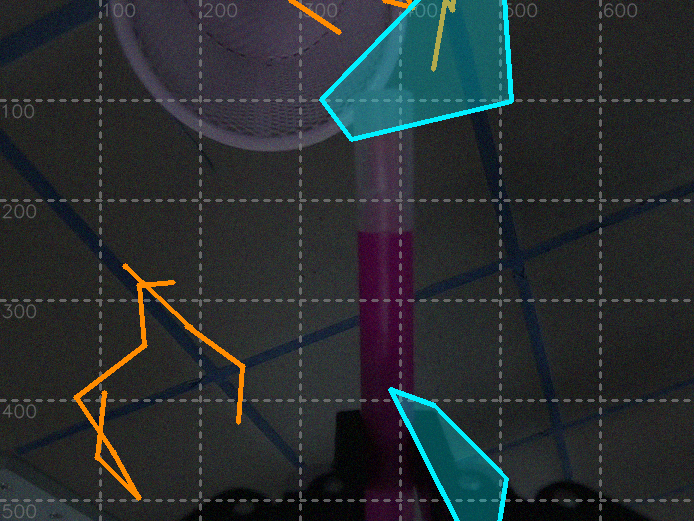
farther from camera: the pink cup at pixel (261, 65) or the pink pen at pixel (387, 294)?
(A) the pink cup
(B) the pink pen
A

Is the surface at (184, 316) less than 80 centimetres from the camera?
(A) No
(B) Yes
B

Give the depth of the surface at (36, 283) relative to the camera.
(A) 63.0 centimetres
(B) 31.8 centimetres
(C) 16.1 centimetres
B

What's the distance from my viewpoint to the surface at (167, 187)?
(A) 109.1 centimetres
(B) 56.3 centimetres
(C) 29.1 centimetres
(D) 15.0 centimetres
C

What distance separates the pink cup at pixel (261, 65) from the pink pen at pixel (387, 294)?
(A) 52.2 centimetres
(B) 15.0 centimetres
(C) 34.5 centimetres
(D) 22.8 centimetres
B

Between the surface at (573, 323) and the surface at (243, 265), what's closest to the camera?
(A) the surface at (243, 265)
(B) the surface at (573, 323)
A

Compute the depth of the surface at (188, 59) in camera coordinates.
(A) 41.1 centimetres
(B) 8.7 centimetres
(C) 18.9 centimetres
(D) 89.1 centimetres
C

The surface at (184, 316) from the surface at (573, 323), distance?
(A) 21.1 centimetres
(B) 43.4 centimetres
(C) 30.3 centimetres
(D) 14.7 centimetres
C

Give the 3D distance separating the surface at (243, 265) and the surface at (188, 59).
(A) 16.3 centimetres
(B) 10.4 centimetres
A

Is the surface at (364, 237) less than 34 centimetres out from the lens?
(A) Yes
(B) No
A

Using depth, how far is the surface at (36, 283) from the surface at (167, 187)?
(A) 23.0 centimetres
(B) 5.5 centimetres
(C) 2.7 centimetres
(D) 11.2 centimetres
D

